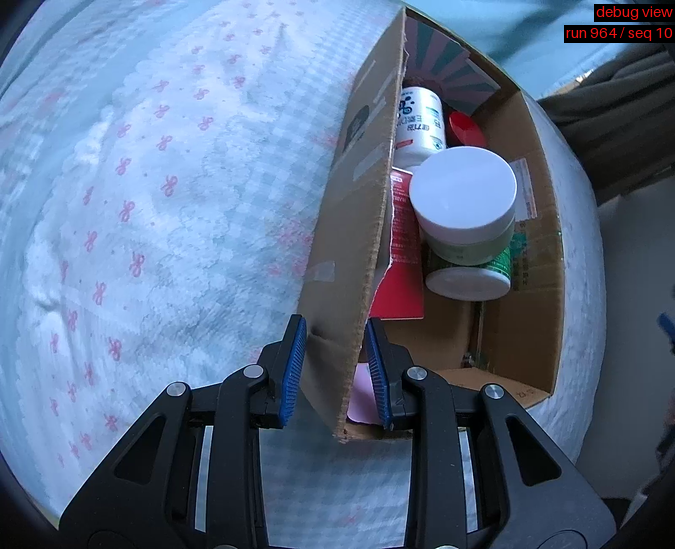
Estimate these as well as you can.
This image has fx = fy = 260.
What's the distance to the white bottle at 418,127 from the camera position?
about 18.4cm
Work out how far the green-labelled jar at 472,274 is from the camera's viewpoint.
about 15.3cm
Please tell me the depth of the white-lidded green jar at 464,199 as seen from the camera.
about 13.8cm
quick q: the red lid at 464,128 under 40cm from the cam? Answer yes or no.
yes
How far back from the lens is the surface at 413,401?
about 6.8cm
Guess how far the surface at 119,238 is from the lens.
about 13.4cm
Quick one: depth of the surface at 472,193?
about 13.6cm
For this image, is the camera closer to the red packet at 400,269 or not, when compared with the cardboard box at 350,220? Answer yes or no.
no
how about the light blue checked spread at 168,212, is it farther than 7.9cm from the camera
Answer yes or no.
yes
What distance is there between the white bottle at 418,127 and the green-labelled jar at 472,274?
about 12.5cm
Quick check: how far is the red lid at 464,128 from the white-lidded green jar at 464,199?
about 14.5cm
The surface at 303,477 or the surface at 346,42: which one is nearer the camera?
the surface at 303,477
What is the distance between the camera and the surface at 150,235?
about 14.4cm
